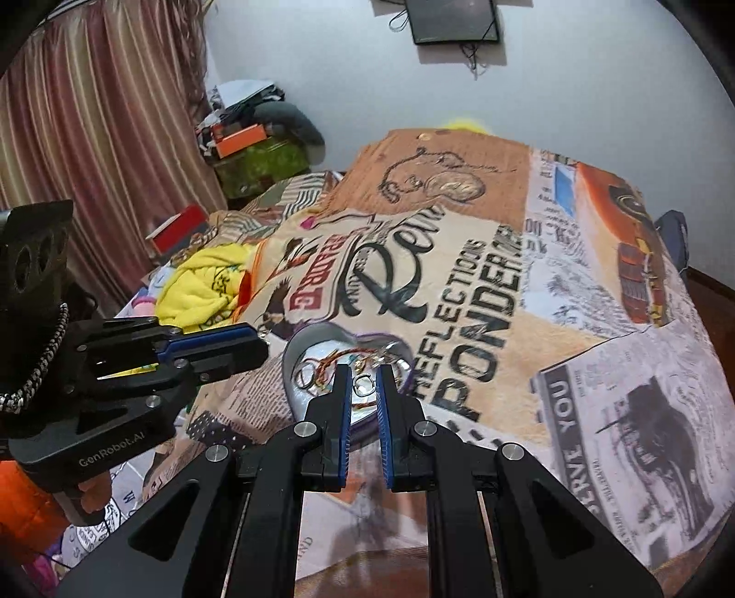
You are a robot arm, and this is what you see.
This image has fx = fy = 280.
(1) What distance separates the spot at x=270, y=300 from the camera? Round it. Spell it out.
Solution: thirty-four centimetres
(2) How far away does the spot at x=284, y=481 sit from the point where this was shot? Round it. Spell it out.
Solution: six centimetres
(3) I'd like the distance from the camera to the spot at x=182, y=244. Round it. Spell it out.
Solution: one hundred one centimetres
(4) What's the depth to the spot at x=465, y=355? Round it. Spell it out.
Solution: twenty-two centimetres
